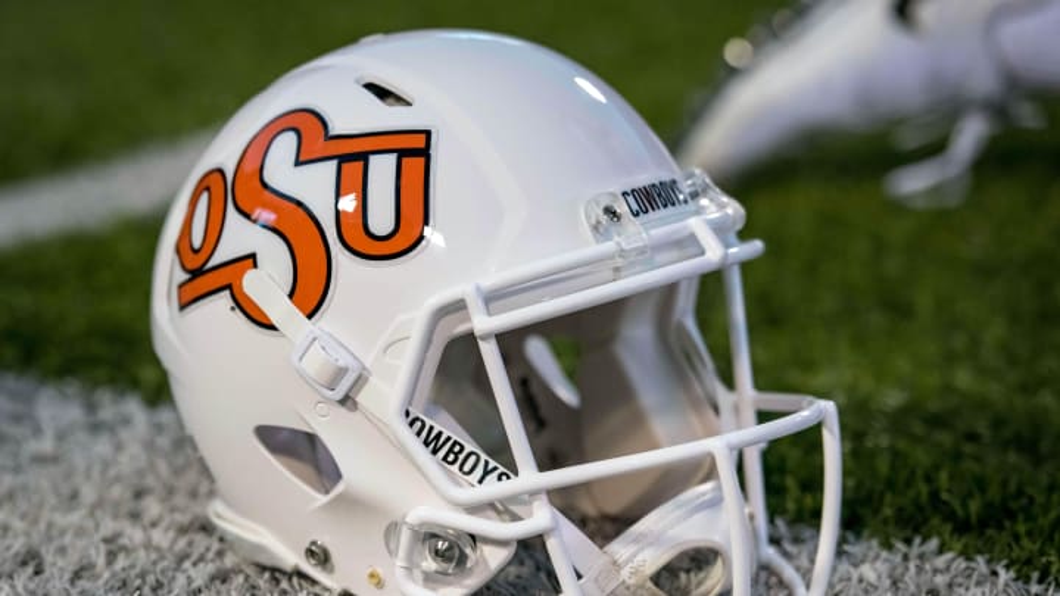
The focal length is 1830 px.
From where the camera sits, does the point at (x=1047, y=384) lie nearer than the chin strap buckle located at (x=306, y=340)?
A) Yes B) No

B) No

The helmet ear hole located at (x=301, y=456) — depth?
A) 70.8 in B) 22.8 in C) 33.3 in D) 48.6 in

C) 33.3 in

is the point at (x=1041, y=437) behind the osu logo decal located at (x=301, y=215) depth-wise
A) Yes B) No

A) Yes

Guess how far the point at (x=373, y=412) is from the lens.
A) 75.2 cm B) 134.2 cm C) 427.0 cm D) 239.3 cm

A) 75.2 cm

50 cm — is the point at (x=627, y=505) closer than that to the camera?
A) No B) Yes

A) No

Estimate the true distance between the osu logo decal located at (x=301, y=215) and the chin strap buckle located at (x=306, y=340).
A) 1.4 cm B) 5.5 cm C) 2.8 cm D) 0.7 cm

B) 5.5 cm

